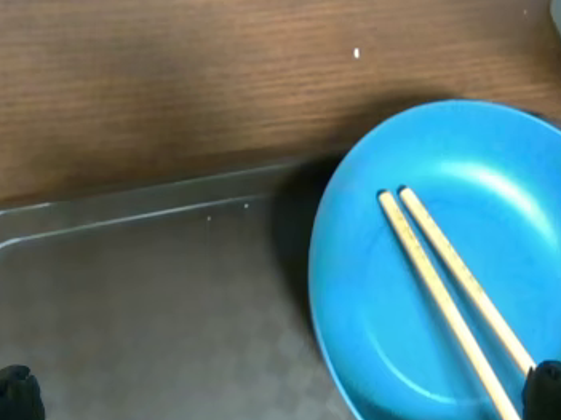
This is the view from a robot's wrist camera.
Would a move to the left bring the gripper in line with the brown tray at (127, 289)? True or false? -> true
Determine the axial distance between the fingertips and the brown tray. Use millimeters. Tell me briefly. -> Close to 146 mm.
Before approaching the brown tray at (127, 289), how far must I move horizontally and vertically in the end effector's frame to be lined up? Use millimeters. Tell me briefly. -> Shift 76 mm left and 80 mm down.
